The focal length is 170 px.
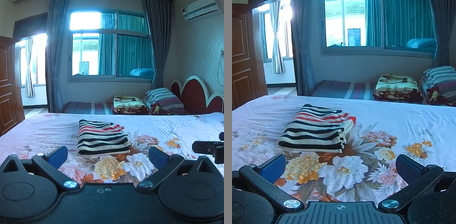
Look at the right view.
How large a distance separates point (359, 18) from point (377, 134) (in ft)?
6.748

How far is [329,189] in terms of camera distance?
31.8cm

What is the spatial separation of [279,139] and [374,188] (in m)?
0.300

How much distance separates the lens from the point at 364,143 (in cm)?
48.8

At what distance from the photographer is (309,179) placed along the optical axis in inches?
13.65

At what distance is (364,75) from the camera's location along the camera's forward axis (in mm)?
2166

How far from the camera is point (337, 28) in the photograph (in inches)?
85.53

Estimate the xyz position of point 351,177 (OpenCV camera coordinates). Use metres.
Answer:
(0.018, 0.146, 0.353)

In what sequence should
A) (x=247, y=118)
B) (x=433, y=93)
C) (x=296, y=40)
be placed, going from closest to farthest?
(x=247, y=118), (x=433, y=93), (x=296, y=40)

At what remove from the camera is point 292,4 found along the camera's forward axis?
1.757 meters

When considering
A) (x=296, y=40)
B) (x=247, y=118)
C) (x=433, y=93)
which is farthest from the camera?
(x=296, y=40)

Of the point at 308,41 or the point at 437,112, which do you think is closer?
the point at 437,112

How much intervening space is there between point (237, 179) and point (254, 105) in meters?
0.849

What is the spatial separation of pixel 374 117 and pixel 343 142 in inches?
10.84

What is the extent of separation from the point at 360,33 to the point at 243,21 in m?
1.744

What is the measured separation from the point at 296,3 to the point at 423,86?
1.881m

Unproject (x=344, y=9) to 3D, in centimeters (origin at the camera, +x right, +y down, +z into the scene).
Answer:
(0.5, -144.1, 204.5)

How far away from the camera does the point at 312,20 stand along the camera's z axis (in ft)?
6.465

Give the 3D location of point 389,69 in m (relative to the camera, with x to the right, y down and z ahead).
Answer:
(0.596, -0.562, 2.082)

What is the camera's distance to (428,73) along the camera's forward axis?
1.818m

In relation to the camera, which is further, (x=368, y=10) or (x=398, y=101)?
(x=368, y=10)

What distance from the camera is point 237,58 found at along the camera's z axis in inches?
75.33

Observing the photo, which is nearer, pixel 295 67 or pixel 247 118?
pixel 247 118
